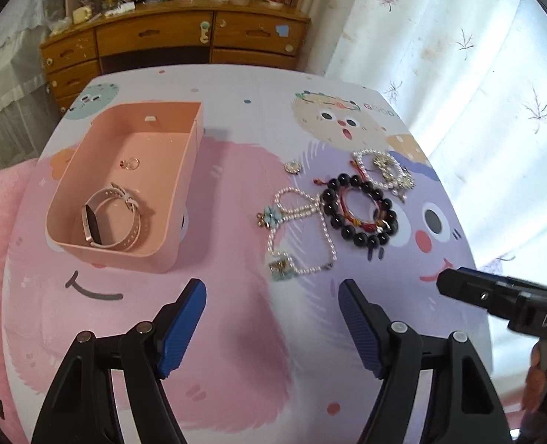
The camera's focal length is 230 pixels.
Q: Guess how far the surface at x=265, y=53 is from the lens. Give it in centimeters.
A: approx. 70 centimeters
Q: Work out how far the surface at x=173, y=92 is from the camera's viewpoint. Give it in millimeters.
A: approx. 293 millimeters
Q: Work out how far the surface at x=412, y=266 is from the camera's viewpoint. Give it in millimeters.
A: approx. 229 millimeters
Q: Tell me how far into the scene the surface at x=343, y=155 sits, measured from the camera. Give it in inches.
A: approx. 11 inches
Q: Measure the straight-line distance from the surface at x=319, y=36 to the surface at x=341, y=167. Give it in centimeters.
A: approx. 61 centimeters
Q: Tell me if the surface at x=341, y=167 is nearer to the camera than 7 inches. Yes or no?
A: no
